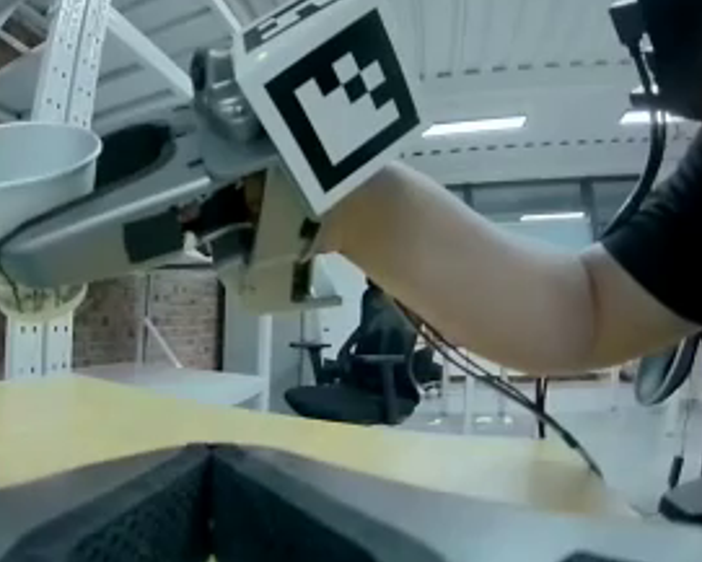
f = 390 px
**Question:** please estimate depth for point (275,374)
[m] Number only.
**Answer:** 2.23

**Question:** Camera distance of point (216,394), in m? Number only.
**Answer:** 1.04

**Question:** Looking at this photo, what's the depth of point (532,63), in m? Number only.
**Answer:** 3.19

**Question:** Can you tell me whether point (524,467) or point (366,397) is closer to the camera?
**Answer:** point (524,467)

